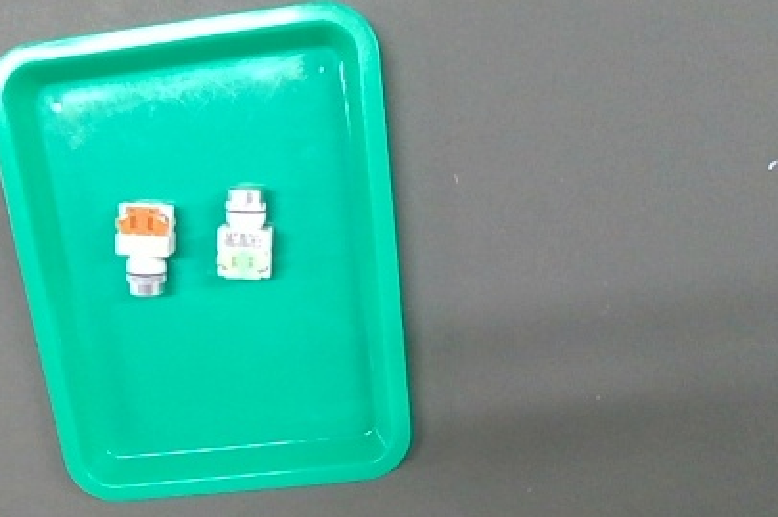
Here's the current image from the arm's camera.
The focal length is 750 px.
Tell me how wide the green tray at pixel <213, 385> is. (in centimeters) Number only. -> 26.5
